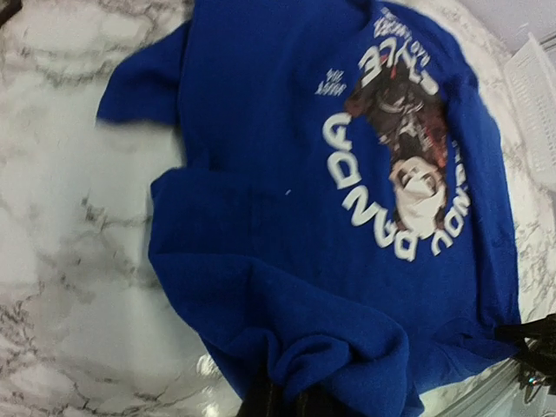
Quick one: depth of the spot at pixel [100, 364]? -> 136 millimetres
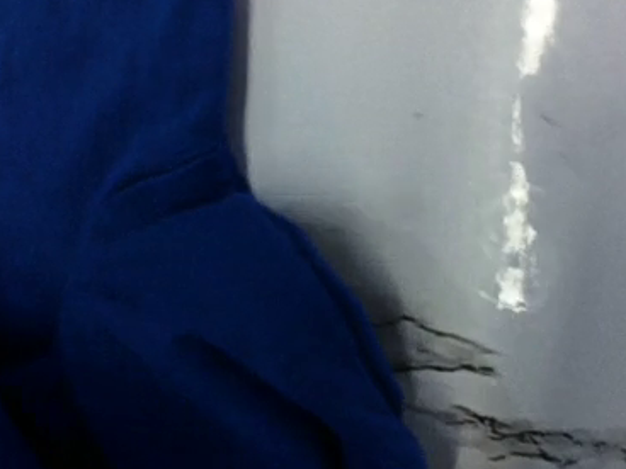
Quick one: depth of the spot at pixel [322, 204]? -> 91 millimetres
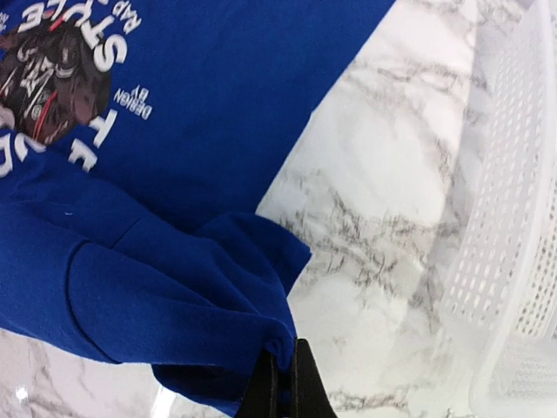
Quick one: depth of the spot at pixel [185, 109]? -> 203 millimetres
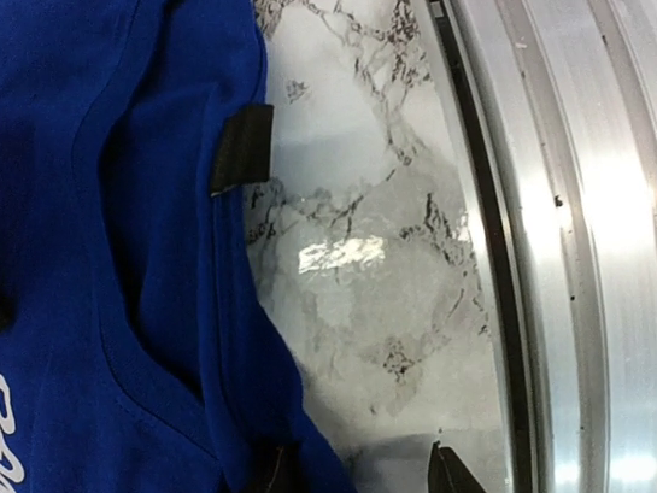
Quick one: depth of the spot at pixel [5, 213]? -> 120 millimetres
